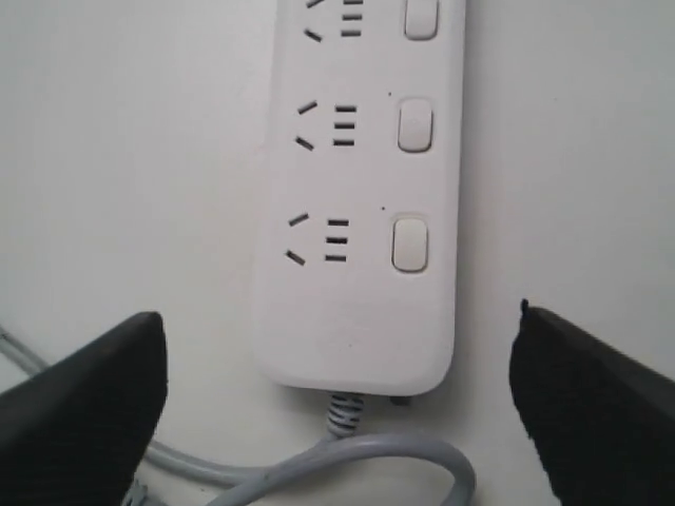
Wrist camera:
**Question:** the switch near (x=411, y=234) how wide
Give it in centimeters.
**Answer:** 1.2

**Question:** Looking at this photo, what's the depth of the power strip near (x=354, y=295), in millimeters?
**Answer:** 175

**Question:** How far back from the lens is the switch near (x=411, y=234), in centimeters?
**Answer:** 17.5

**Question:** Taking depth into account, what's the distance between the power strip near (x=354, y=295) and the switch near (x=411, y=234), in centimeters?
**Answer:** 2.8

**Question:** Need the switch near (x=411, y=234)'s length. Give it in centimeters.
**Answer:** 1.8

